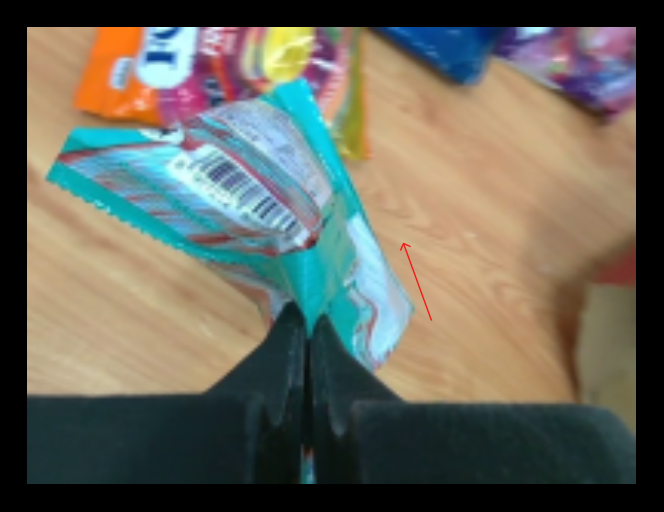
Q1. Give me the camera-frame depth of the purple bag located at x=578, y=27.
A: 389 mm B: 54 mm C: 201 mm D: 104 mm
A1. A

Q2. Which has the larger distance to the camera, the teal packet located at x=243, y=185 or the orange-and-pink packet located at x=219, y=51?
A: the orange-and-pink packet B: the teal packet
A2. A

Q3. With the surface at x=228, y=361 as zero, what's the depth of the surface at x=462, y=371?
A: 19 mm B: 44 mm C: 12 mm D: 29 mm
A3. B

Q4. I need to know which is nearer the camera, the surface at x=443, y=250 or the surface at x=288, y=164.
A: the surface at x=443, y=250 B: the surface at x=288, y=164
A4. B

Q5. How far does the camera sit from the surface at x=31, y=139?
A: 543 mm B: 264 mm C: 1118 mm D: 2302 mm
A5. B

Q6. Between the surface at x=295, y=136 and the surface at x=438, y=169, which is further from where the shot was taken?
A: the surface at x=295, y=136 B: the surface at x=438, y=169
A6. B

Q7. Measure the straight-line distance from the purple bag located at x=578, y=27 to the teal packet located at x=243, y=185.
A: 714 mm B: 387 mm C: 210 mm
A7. B

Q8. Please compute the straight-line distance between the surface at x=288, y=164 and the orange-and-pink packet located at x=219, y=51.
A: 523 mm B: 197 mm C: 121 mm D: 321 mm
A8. B

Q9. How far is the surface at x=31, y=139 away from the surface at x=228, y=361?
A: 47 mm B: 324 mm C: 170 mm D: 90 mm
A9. C

